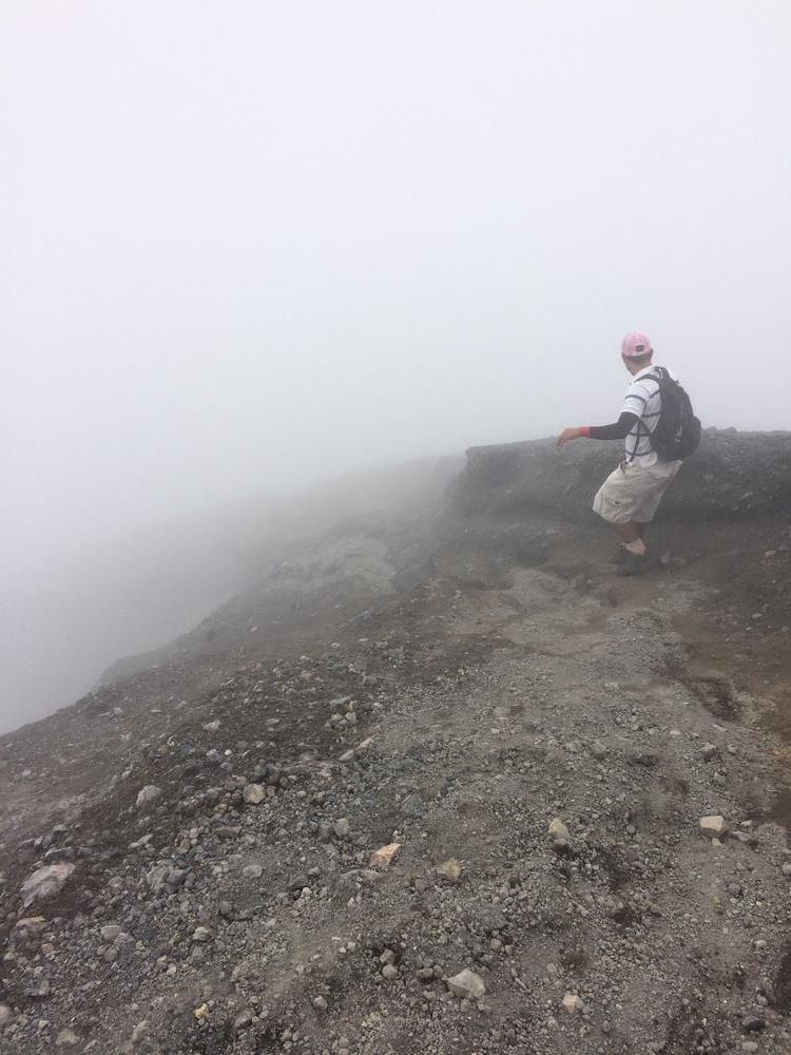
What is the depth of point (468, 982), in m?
3.602
